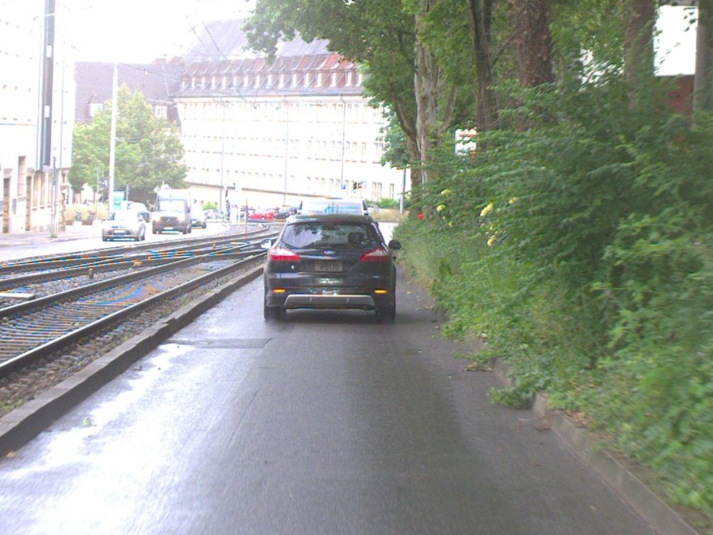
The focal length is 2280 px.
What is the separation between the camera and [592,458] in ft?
46.4

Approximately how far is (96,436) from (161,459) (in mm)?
1273

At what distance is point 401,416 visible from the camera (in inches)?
676

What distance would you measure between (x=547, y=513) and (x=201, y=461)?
2.98 meters

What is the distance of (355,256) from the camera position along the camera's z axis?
3011 centimetres

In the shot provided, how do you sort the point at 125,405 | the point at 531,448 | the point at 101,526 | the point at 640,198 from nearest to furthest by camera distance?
the point at 101,526, the point at 531,448, the point at 125,405, the point at 640,198

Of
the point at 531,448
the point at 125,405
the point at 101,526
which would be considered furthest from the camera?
the point at 125,405

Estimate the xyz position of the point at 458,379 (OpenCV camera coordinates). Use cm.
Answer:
(90, 98, 2006)

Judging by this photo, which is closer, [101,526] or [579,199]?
[101,526]

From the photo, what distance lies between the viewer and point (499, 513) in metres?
11.6

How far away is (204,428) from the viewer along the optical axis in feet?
52.9

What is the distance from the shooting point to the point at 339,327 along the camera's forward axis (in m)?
29.9

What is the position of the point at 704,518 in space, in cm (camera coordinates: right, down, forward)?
(159, 114, 1043)

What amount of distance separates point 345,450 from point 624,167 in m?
5.17

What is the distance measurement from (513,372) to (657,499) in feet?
33.0

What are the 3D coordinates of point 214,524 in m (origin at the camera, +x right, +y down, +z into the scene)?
(-0.69, 1.24, 11.12)

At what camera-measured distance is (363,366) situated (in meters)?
22.3

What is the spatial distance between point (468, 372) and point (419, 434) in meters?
5.75

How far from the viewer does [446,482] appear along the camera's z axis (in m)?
12.8

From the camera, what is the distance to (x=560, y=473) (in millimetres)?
13471

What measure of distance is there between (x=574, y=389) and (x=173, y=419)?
2922 millimetres

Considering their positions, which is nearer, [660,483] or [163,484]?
[660,483]

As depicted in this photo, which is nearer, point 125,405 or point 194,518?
point 194,518
